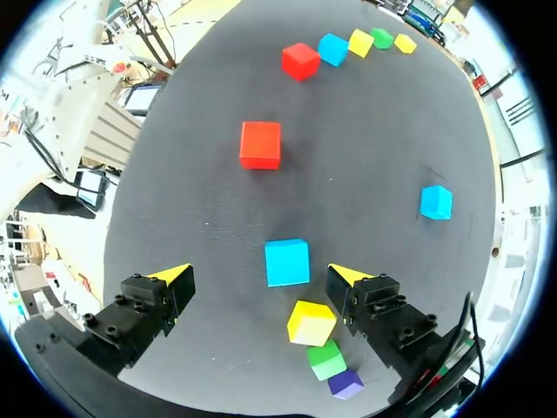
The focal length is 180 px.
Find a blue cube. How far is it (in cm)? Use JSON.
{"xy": [287, 257], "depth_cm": 12.1}
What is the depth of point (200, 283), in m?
0.149
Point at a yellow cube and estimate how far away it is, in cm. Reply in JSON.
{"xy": [312, 321], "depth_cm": 11.5}
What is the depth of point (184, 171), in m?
0.159
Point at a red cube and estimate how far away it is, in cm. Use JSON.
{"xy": [300, 60], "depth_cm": 13.9}
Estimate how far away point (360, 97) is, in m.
0.164
